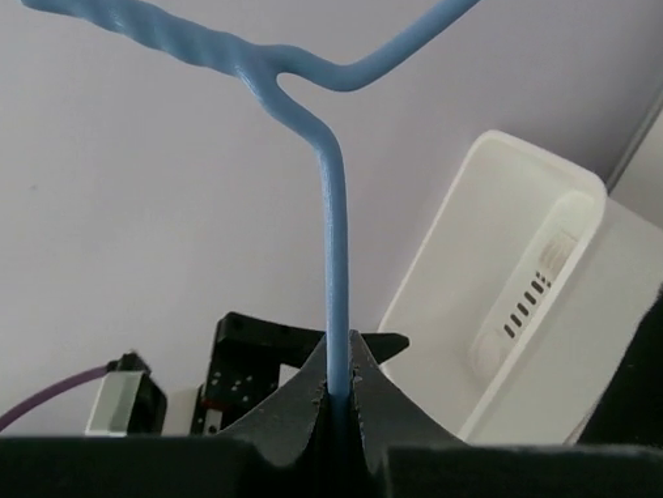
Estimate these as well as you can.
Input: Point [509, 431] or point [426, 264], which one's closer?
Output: Point [509, 431]
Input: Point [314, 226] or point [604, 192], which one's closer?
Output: Point [604, 192]
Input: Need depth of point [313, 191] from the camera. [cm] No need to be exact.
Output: Around 66 cm
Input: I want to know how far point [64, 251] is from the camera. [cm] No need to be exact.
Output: Around 63 cm
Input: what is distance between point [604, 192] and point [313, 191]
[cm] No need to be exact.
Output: Around 35 cm
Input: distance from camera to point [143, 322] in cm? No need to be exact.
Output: Around 69 cm
